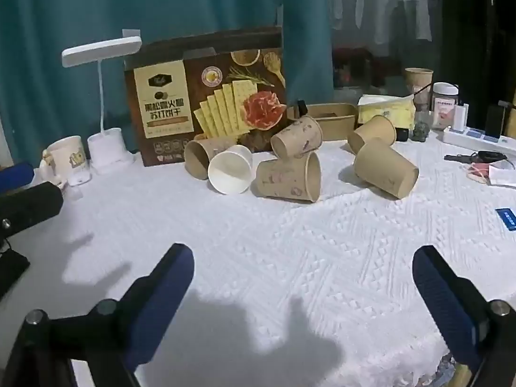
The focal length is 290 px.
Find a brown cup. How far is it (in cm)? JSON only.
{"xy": [379, 164], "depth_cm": 41.4}
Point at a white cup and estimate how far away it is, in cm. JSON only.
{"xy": [230, 171], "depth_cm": 45.9}
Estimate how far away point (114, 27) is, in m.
0.52
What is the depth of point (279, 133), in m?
0.55
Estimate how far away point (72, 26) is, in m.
0.47
